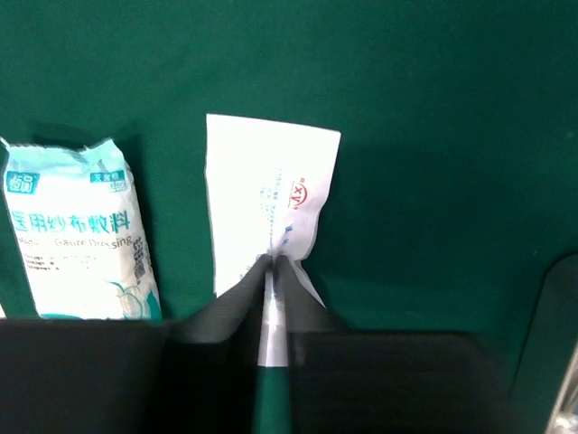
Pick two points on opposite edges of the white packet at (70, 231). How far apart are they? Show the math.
Actual size ≈ 5.4 cm
Edges: (18, 243), (140, 216)
Apparent size = √((140 − 18)² + (243 − 216)²) = 125 px
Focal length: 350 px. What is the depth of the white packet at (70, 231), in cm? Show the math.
Distance from the camera = focal length × actual size ÷ apparent size = 350 × 5.4 ÷ 125 = 15.1 cm
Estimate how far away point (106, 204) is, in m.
0.14
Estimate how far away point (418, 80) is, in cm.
12.5
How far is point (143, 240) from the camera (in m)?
0.16
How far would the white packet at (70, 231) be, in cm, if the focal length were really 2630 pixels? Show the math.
Distance from the camera = focal length × actual size ÷ apparent size = 2630 × 5.4 ÷ 125 = 113.6 cm
